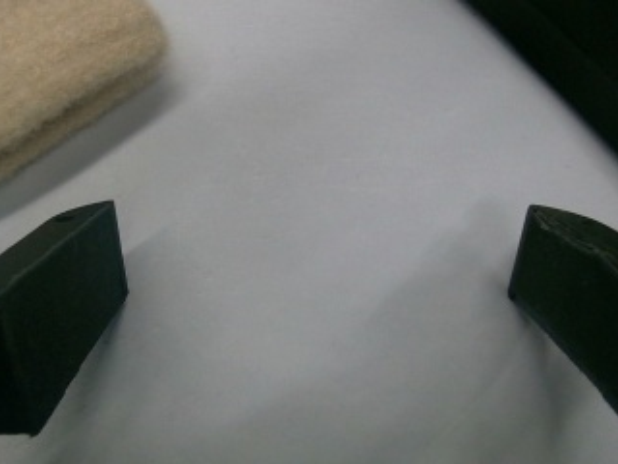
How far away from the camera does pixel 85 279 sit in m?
0.074

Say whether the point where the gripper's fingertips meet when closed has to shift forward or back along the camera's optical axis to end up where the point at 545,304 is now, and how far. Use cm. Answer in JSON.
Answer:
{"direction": "back", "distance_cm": 3.1}

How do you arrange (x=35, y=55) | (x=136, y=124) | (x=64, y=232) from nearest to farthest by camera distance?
(x=64, y=232) → (x=35, y=55) → (x=136, y=124)

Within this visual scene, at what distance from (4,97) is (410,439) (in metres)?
0.117

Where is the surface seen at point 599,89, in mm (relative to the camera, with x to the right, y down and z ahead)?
(85, -42, 125)

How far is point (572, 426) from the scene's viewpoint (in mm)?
90

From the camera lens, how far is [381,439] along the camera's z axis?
8.7cm

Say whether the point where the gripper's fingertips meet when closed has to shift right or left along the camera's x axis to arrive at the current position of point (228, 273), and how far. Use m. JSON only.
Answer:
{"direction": "left", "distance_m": 0.024}

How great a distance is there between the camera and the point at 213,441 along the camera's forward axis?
0.278 feet

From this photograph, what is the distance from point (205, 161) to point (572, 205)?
0.098 m

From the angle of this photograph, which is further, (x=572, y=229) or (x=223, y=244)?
(x=223, y=244)

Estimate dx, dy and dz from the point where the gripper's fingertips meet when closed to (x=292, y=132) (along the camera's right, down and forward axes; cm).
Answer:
(-1.0, -3.0, 0.6)

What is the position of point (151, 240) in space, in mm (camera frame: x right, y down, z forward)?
(-39, 2, 102)

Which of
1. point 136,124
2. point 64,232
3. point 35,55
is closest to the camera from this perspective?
point 64,232

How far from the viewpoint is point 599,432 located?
0.296ft

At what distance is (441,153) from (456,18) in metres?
0.055

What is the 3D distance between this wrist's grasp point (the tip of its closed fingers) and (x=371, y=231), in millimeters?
12

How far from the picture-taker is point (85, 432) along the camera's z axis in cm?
8.4

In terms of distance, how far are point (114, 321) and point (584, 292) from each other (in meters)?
0.093

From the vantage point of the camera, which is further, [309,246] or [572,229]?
[309,246]

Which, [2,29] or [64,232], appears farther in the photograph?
[2,29]

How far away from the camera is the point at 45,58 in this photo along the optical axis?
0.312ft

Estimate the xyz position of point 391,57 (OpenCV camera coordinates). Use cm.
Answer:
(2.5, -5.4, 13.1)

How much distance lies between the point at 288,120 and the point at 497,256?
6.6cm

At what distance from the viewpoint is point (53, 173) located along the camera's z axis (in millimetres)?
108

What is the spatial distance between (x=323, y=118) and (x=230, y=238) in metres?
0.045

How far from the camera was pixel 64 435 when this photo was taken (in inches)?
3.29
